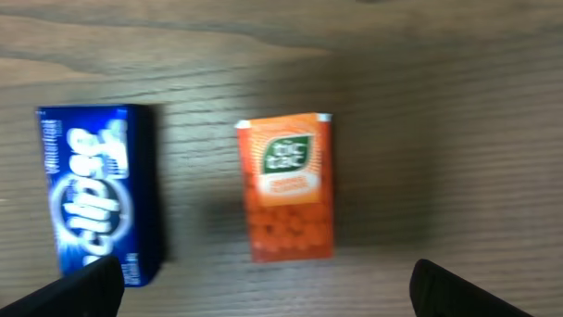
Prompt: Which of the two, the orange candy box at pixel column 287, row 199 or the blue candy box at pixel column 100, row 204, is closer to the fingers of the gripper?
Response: The orange candy box.

